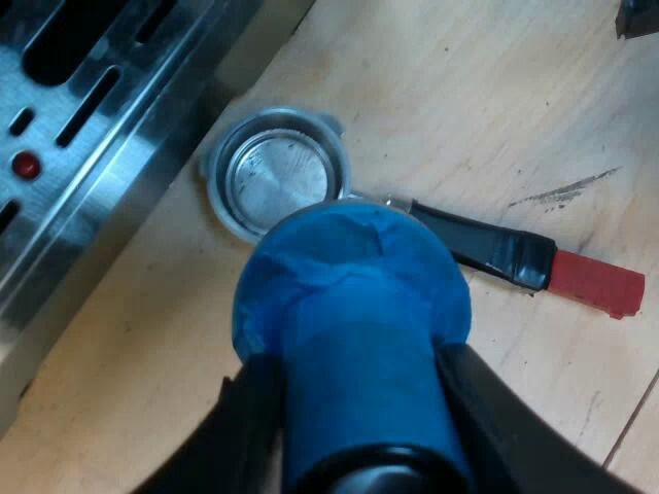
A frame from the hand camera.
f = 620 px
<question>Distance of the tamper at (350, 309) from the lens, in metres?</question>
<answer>approximately 0.108 metres</answer>
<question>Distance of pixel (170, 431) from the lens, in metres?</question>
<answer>approximately 0.282 metres</answer>
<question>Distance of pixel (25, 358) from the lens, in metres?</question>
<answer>approximately 0.237 metres</answer>
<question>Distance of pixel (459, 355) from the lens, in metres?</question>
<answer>approximately 0.113 metres</answer>
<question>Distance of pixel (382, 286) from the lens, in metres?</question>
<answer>approximately 0.115 metres</answer>
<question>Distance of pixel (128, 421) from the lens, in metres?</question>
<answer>approximately 0.280 metres</answer>
